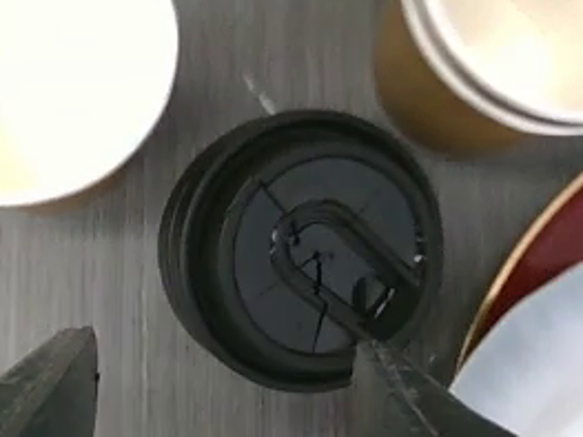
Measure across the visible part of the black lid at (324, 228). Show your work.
Real span ≈ 8.9 cm
Opposite edges: (191, 332), (412, 160)
Span in pixels = √((412 - 191)² + (332 - 160)²) = 280 px
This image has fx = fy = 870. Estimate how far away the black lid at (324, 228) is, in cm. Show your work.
Depth = focal length · real span / span in pixels = 870 · 8.9 / 280 = 27.7 cm
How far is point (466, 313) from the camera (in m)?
0.323
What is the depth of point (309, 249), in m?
0.265
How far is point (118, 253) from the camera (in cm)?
31.3
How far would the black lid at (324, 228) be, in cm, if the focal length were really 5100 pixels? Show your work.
Depth = focal length · real span / span in pixels = 5100 · 8.9 / 280 = 162.1 cm
